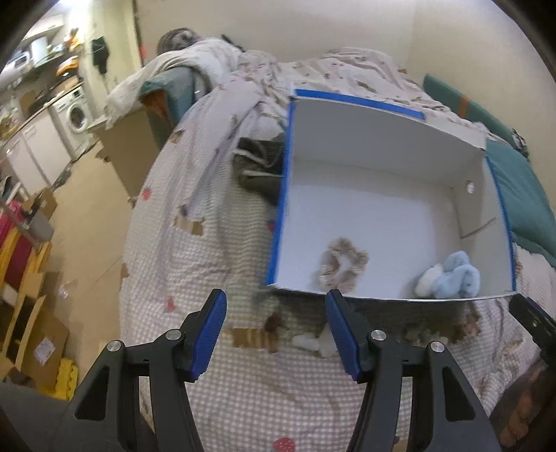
how about the dark garment at pixel x=259, y=167, is it farther than 300 mm from the camera Answer: Yep.
Depth of the surface at x=248, y=414 from the viewer in millimeters? Answer: Roughly 161 mm.
camera to the beige scrunchie at pixel x=342, y=262 distance pls
(in millimeters) Answer: Roughly 277 mm.
